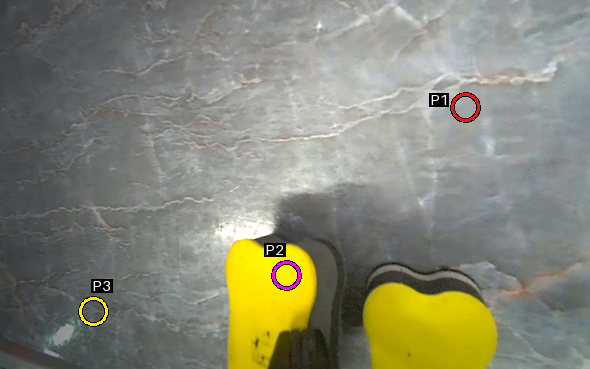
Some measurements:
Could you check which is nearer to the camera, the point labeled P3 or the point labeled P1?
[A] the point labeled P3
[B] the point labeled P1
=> B
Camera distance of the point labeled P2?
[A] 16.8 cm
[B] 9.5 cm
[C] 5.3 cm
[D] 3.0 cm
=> B
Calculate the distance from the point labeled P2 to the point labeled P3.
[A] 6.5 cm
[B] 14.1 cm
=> B
